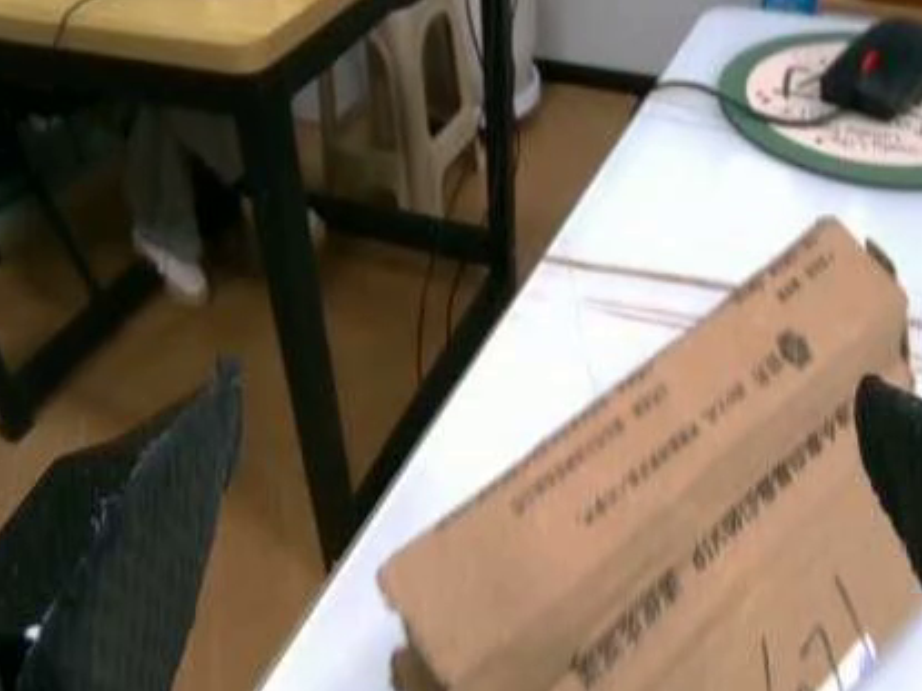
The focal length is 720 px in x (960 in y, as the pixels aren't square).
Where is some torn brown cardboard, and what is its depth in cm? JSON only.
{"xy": [507, 585], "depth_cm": 20.2}
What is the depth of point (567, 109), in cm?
246.2
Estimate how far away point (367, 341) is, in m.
1.733
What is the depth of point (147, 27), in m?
0.867
